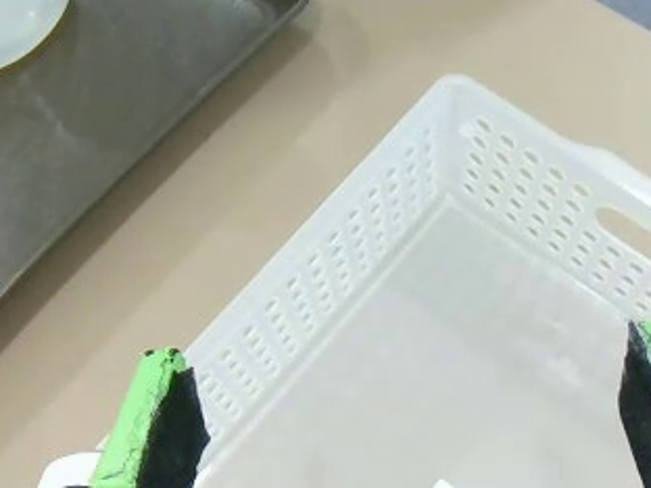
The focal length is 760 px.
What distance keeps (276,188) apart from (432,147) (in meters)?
0.088

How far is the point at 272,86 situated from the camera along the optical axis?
396 millimetres

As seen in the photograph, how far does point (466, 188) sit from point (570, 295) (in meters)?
0.069

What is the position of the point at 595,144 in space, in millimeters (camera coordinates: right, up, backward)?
(136, 49, -364)

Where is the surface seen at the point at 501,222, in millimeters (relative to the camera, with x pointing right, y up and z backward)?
(82, 10, -345)

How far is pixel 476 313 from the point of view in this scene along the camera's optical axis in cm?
33.4

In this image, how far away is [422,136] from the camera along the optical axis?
301 millimetres

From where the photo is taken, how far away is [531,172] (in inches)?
11.96

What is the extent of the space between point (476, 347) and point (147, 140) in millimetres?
194

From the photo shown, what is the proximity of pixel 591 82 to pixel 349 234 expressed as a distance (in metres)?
0.174

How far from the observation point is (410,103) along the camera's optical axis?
0.384 m

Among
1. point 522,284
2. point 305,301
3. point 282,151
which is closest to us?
point 305,301

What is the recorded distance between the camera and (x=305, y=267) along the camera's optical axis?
0.286 meters

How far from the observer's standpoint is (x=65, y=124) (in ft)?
1.284

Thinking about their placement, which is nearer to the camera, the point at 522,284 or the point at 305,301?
the point at 305,301

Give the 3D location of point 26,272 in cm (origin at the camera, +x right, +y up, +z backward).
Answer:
(-14.0, -1.5, -33.7)

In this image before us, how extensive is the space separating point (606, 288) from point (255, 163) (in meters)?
0.180

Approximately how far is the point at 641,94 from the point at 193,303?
0.255 meters

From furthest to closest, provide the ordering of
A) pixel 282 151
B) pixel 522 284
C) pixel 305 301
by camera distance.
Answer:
pixel 282 151 → pixel 522 284 → pixel 305 301

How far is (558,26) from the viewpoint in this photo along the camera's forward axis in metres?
0.397

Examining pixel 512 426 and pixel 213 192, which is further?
pixel 213 192

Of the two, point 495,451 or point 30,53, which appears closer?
point 495,451

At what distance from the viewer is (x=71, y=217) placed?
1.132 ft
